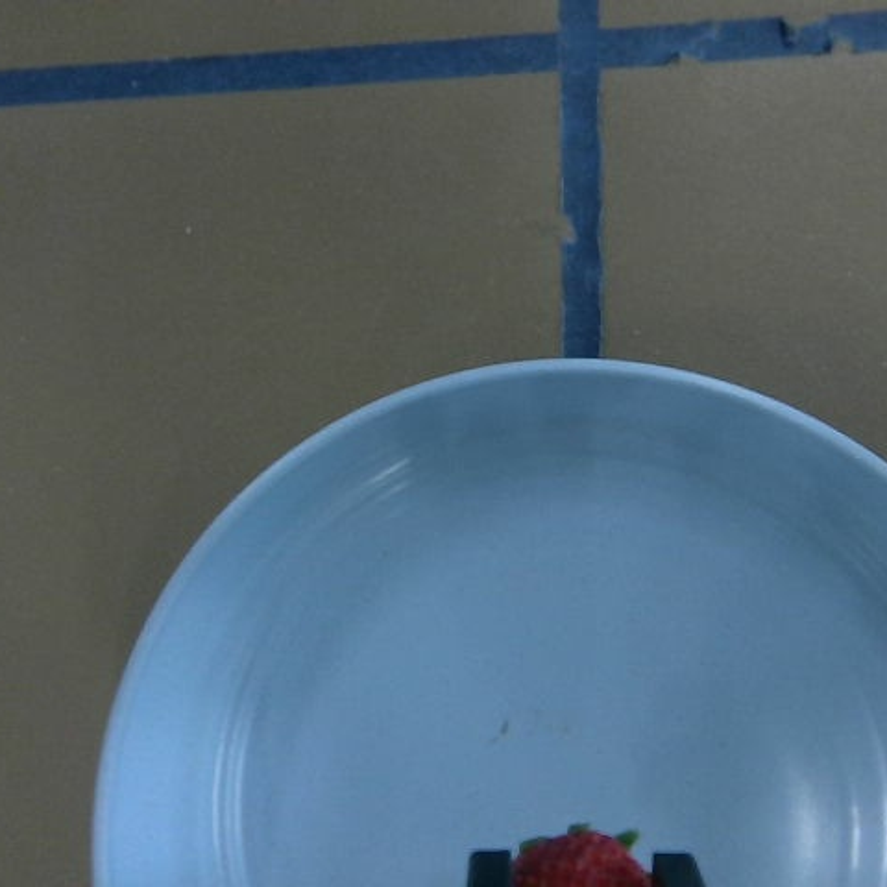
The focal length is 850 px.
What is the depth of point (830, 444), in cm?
16.9
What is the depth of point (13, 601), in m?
0.214
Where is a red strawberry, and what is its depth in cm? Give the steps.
Position in the image: (584, 858)
Edges: (518, 856), (631, 856)
Apparent span = 631 − 518 = 113 px
Actual span ≈ 2.1 cm
Depth = focal length × actual span ÷ apparent span = 850 × 2.1 ÷ 113 = 15.8 cm
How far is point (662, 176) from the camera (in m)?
0.202
